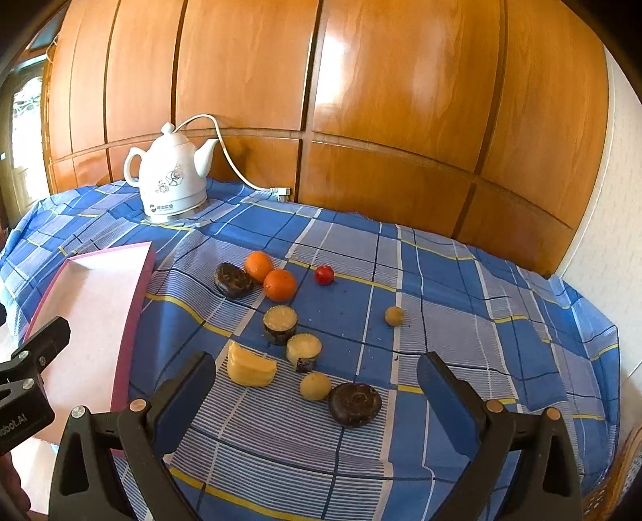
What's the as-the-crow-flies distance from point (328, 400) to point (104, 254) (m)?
0.386 m
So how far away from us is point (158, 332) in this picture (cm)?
21.5 cm
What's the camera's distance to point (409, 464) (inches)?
6.2 in
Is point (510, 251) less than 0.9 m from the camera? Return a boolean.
true
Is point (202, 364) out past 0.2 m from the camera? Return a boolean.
false
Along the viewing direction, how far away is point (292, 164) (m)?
0.512 m
